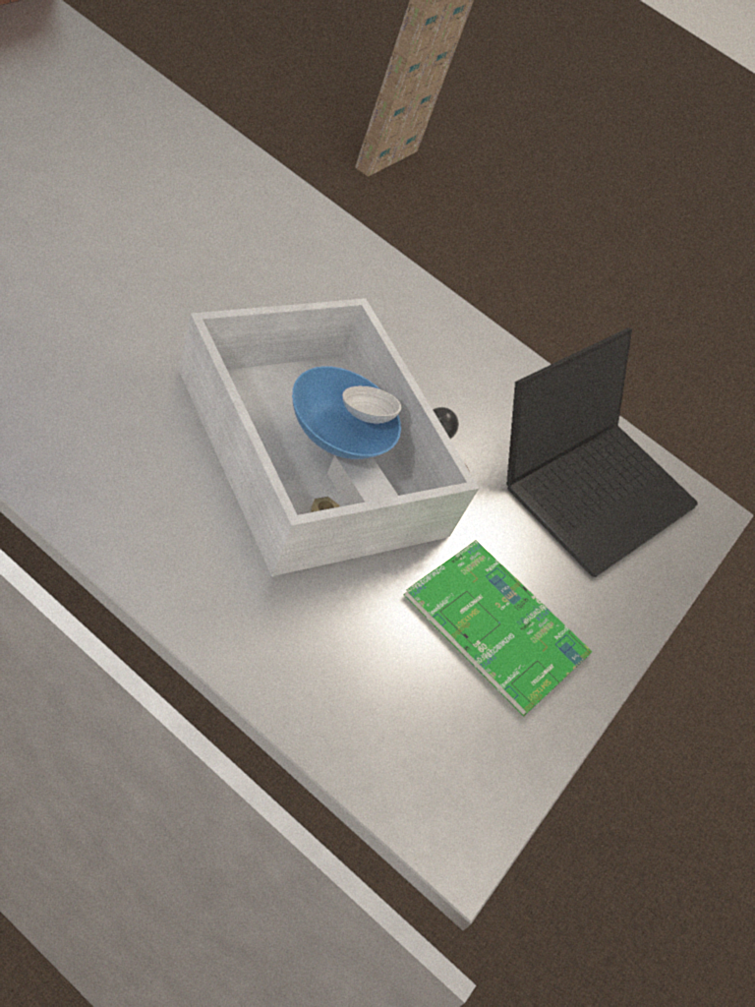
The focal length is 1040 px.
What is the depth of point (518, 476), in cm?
168.8
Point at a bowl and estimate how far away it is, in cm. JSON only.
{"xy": [371, 404], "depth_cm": 160.6}
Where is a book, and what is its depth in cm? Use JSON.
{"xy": [498, 625], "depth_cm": 149.8}
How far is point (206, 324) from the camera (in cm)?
156.3
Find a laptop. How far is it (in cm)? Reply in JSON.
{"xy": [588, 459], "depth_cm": 177.6}
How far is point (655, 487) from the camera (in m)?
1.785
